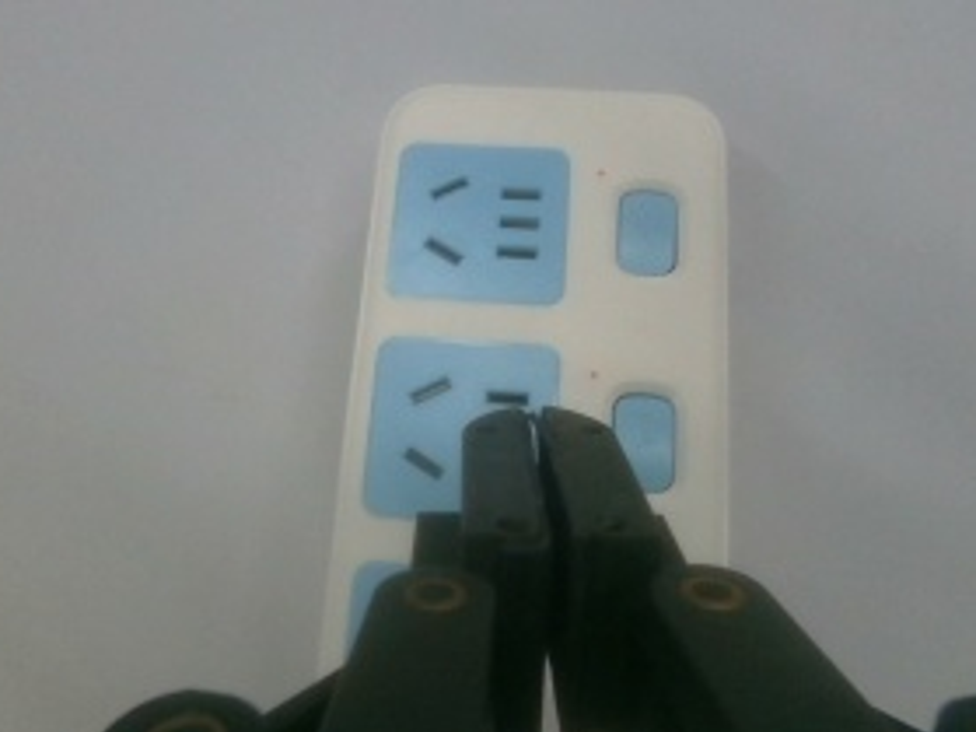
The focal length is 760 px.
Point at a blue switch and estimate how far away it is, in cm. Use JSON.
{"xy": [648, 204], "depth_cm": 15.1}
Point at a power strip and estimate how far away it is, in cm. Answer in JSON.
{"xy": [543, 274], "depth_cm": 14.7}
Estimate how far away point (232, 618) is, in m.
0.162
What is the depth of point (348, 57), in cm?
19.5
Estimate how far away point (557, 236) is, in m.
0.149
